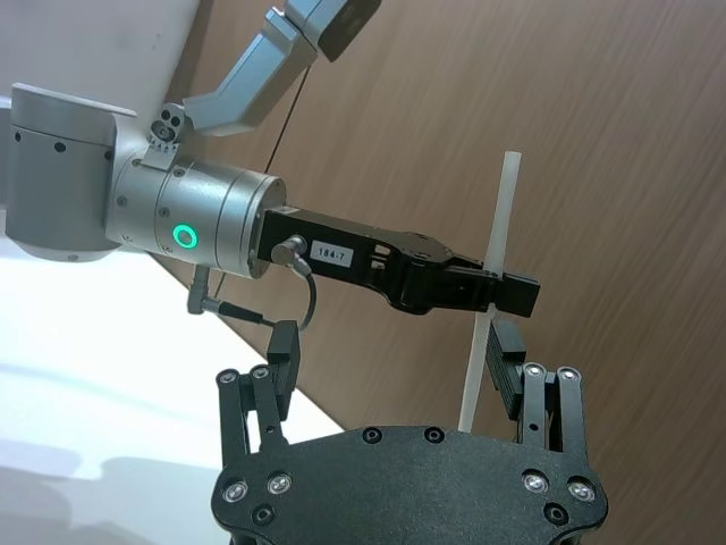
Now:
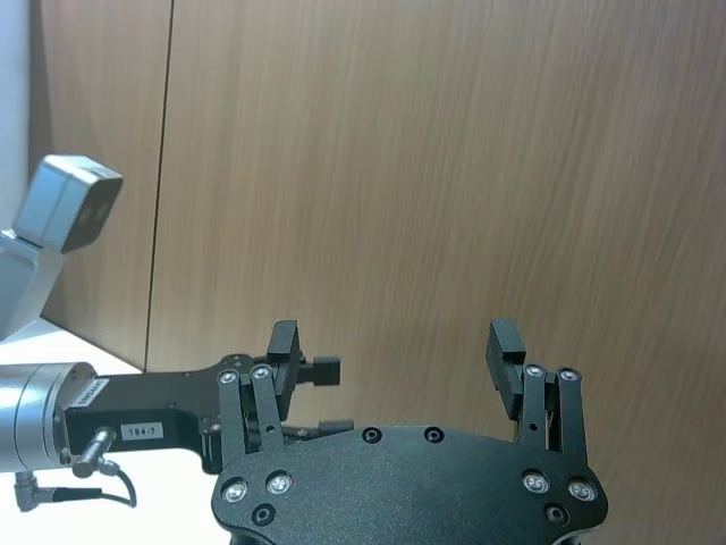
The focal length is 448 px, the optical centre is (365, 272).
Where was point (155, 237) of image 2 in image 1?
hidden
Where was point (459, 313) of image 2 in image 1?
[544, 325]
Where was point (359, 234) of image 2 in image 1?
[462, 230]
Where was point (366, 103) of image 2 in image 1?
[502, 114]
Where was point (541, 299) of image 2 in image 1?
[633, 329]
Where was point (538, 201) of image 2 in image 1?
[653, 236]
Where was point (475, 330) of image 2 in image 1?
[556, 345]
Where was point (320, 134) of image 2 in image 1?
[449, 133]
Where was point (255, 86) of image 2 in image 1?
[398, 79]
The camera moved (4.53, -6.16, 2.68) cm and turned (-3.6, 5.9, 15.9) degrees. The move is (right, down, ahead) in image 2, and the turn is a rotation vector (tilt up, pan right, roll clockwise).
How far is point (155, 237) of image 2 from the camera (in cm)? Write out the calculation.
In image 1: hidden, so can't triangulate
Depth ≈ 71.3 cm
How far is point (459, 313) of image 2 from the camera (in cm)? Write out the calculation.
In image 1: (544, 325)
Lens distortion: small
Corrected for the turn = (544, 325) rotated by (3.6, -5.9, -15.9) degrees = (496, 253)
Parallax in y = 253 − 313 = -60 px
Pixels from centre = 253 − 272 = -19 px
Depth = (focal length × move down − pixels from centre × move ahead) / parallax = (448 × (-6.16) − (-19) × 2.68) / (-60) = (-2759.68 − (-50.92)) / (-60) = -2708.76 / (-60) = 45.1 cm
